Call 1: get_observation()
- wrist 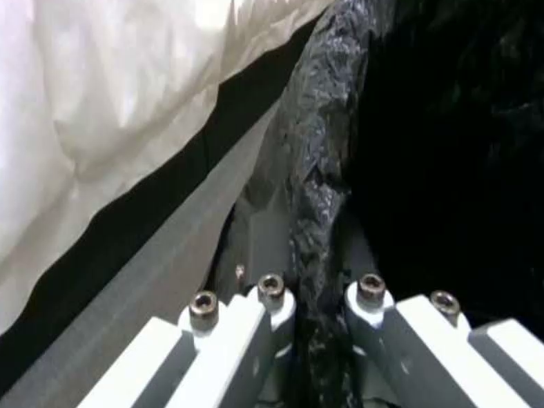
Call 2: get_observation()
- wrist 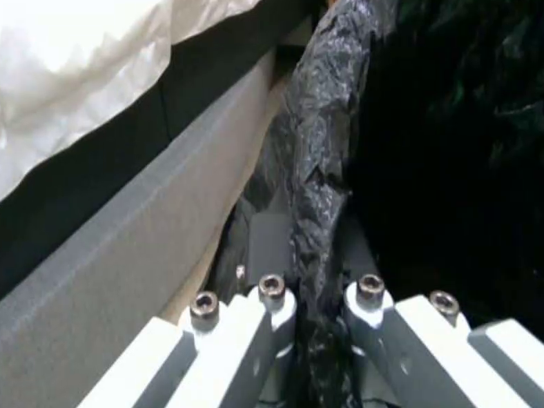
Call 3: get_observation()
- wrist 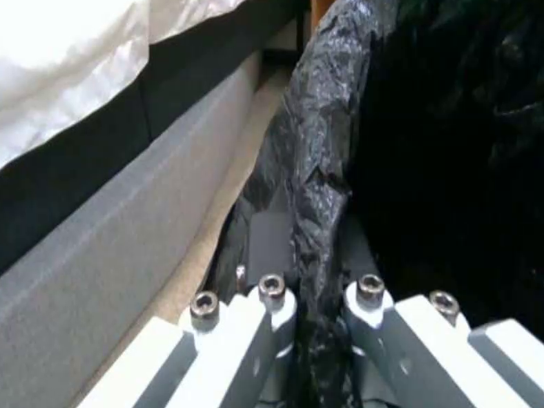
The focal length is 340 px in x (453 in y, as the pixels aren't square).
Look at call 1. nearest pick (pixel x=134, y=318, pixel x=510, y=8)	Pixel x=510, y=8.
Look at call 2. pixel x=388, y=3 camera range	13.4 cm.
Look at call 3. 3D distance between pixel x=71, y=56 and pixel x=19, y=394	29.1 cm.
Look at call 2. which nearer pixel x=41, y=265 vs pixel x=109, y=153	Pixel x=41, y=265.
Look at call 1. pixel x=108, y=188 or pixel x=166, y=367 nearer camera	Pixel x=166, y=367.
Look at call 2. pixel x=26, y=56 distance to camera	28.0 cm.
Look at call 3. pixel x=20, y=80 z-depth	30.3 cm.
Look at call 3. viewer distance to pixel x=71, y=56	33.9 cm.
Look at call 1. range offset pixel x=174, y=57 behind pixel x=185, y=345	28.1 cm.
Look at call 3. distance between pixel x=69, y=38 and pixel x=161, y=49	21.3 cm.
